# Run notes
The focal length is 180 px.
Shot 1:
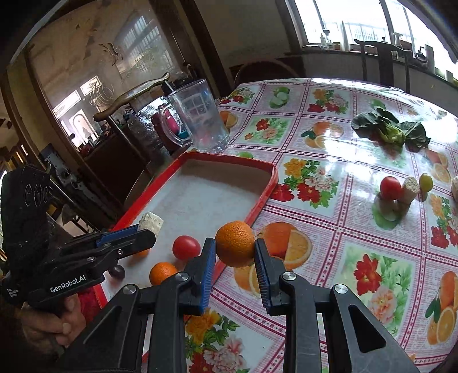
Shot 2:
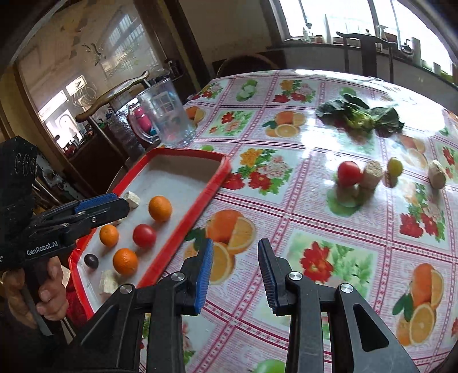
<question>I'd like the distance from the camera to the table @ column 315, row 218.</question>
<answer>approx. 6.9 inches</answer>
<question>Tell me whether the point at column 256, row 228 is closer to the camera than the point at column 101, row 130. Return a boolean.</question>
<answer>true</answer>
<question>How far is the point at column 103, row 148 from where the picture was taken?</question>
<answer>approx. 35.8 inches</answer>
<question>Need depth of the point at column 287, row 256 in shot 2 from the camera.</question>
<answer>approx. 6.3 inches</answer>
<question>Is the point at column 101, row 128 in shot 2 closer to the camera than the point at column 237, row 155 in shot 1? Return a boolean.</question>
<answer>false</answer>
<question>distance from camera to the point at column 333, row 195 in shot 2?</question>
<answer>approx. 7.3 inches</answer>
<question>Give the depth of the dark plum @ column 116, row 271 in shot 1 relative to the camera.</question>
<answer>approx. 8.0 inches</answer>
